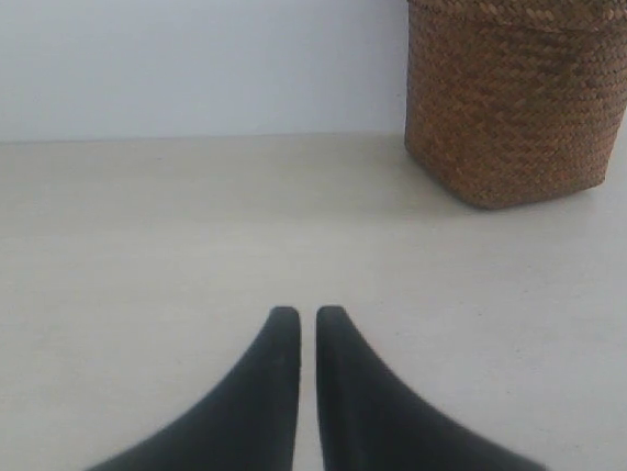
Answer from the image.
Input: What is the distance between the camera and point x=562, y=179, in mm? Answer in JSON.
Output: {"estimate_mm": 526}
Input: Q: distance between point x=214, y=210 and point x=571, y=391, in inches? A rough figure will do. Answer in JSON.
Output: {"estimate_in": 13}
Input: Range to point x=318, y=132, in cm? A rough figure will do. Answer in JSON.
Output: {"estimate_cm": 69}
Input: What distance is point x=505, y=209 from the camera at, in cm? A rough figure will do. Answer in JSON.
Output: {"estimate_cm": 54}
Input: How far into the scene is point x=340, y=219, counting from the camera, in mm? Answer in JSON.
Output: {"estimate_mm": 518}
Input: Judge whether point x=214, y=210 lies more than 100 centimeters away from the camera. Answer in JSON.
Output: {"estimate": false}
